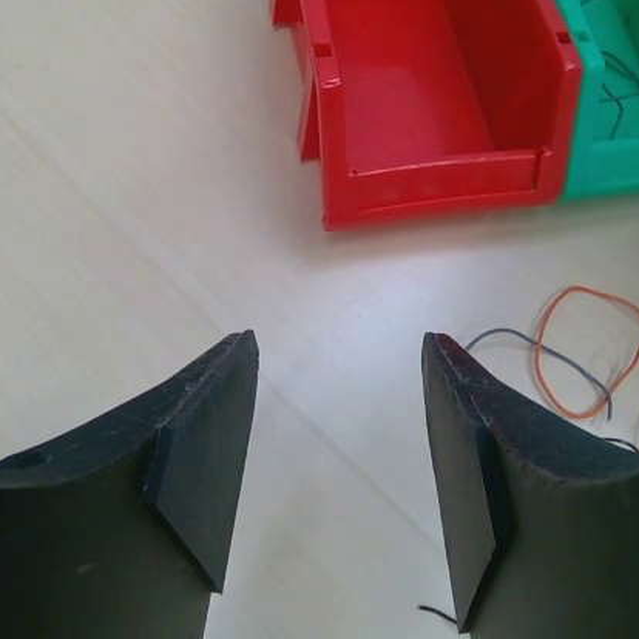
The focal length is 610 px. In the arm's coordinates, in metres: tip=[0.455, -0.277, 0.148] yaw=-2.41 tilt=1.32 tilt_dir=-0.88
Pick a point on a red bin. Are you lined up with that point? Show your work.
Red bin: at (439, 56)
Where the gripper would land if lowered straight down: (301, 434)
Offset right in the picture ~ 0.071 m
Offset up in the picture ~ 0.218 m
Picture right, in the arm's axes = (cos(yaw), sin(yaw)) = (cos(-2.41), sin(-2.41)) = (-0.744, -0.668)
Picture up, in the arm's axes = (-sin(yaw), cos(yaw)) = (0.668, -0.744)
Move = offset right * picture right + offset up * picture up = 0.071 * (-0.744, -0.668) + 0.218 * (0.668, -0.744) = (0.093, -0.210) m
New position = tip + move = (0.455, -0.277) + (0.093, -0.210) = (0.548, -0.487) m
Length of the move = sqrt(0.093**2 + (-0.210)**2) = 0.230 m
Lined up (within 0.02 m)? 0.230 >= 0.02, so no
